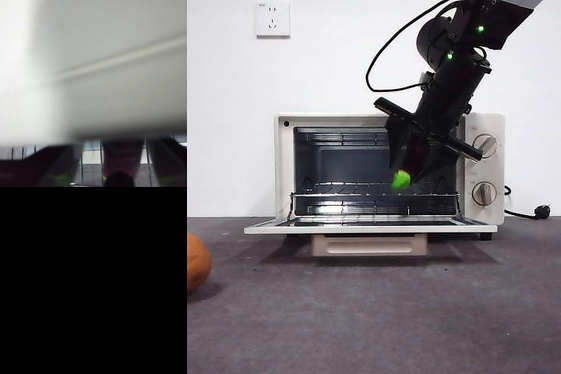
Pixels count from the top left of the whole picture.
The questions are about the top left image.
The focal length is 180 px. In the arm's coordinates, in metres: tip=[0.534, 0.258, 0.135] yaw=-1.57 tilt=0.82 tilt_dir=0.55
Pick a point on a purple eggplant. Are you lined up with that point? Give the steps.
Purple eggplant: pixel (121, 161)
Going straight down, the gripper lands at: (116, 126)
Gap right in the image: about 0.023 m
Gap up in the image: about -0.022 m
Image right, in the arm's axes = (cos(yaw), sin(yaw)) = (cos(-1.57), sin(-1.57)) = (0.001, -1.000)
Image up, in the arm's axes = (-sin(yaw), cos(yaw)) = (1.000, 0.001)
Move = gap right * image right + gap up * image up = 0.023 * (0.001, -1.000) + (-0.022) * (1.000, 0.001) = (-0.022, -0.023) m
New position = tip + move = (0.534, 0.258) + (-0.022, -0.023) = (0.512, 0.235) m
Length of the move = sqrt((-0.022)^2 + (-0.023)^2) = 0.032 m
Lined up (within 0.02 m)? 0.032 >= 0.02, so no
